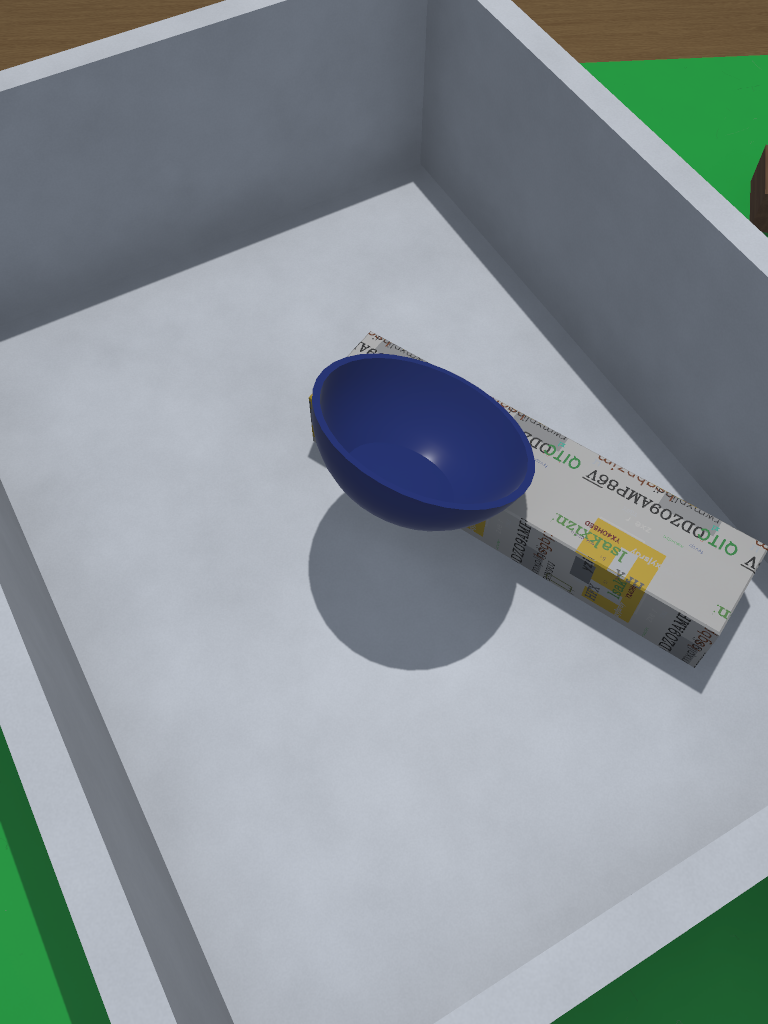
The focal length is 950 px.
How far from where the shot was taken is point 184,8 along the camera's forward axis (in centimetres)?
177.1

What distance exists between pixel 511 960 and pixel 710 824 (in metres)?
0.09

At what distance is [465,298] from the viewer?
1.602ft

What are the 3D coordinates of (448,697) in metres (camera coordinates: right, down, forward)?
(0.026, 0.074, 0.379)

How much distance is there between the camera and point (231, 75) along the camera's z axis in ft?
1.43

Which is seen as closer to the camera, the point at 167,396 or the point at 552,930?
the point at 552,930

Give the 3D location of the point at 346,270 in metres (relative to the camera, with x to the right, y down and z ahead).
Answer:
(-0.020, -0.126, 0.498)

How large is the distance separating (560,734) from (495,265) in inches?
9.91

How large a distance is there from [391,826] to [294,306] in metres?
0.26

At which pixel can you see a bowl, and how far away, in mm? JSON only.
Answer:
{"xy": [418, 442], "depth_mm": 396}

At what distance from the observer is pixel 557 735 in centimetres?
37.2

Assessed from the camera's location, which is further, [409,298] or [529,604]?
[409,298]

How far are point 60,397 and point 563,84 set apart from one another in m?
0.27

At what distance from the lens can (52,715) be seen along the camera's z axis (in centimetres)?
25.4

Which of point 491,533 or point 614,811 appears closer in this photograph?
point 614,811

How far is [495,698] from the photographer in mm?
379

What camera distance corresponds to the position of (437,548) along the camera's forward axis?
41.4cm

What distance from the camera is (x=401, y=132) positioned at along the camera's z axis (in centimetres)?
51.5
